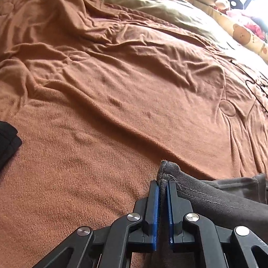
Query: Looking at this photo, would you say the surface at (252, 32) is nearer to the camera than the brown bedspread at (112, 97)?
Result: no
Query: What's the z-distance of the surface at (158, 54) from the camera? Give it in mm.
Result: 398 mm
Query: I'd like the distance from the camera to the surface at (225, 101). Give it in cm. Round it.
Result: 38 cm
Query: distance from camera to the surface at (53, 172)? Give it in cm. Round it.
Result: 18 cm
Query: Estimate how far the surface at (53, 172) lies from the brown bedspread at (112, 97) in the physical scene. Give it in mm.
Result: 167 mm
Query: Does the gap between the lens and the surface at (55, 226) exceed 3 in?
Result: yes
